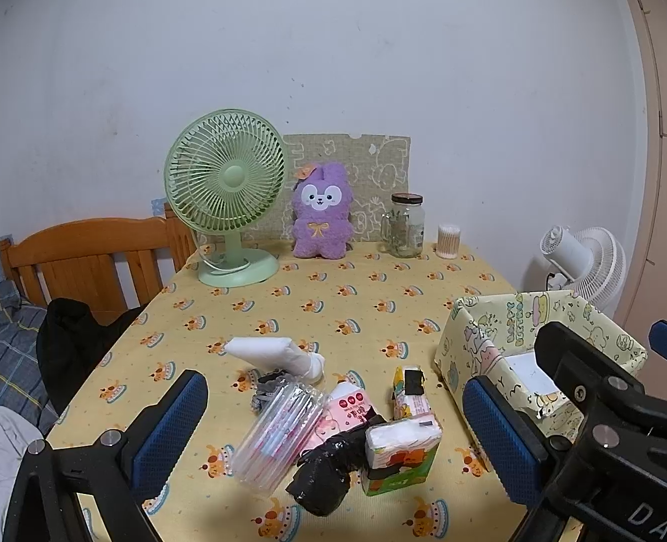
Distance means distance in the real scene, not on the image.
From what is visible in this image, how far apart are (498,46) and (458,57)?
0.496ft

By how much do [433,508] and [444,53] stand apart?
0.909 metres

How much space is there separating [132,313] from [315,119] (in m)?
0.791

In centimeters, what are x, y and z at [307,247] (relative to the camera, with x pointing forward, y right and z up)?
(69.8, -5.9, 5.2)

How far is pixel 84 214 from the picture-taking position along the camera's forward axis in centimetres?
71.7

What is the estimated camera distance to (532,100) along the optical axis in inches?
26.28

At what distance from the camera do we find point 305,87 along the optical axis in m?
0.658

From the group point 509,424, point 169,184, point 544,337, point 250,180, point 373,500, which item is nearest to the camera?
point 509,424

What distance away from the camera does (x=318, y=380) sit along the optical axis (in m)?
0.343

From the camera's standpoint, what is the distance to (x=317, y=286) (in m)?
0.574

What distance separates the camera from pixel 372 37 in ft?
1.995

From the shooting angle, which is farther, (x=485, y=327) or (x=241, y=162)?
(x=241, y=162)

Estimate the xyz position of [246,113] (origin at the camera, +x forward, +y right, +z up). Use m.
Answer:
(0.449, -0.142, 0.262)

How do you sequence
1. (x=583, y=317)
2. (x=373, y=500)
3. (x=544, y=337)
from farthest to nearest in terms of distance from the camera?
(x=583, y=317)
(x=373, y=500)
(x=544, y=337)

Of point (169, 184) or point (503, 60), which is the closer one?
point (169, 184)

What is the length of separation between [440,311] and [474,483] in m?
0.310

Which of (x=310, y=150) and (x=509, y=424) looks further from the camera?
(x=310, y=150)

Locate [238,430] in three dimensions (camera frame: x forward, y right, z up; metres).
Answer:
(0.270, -0.095, -0.159)

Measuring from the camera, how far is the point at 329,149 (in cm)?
72.5

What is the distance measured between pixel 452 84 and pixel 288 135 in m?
0.451

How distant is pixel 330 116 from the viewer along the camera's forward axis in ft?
2.268

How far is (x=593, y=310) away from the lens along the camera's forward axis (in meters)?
0.279

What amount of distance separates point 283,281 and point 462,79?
690 millimetres
